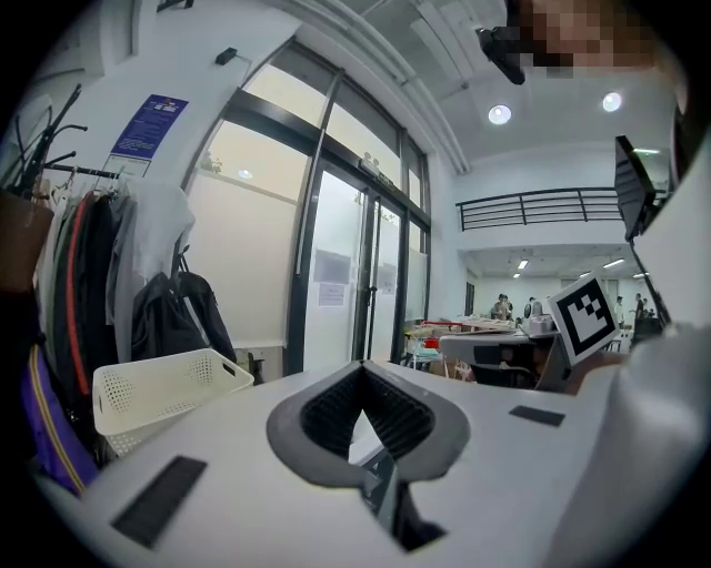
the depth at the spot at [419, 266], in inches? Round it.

116 inches.

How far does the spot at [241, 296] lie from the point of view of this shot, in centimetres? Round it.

107 centimetres.

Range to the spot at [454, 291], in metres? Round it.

3.60 metres.

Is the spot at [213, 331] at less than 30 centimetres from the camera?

Nope.

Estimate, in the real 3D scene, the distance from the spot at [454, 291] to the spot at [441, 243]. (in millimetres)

1255 millimetres.

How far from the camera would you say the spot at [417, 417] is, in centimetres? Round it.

6 centimetres.

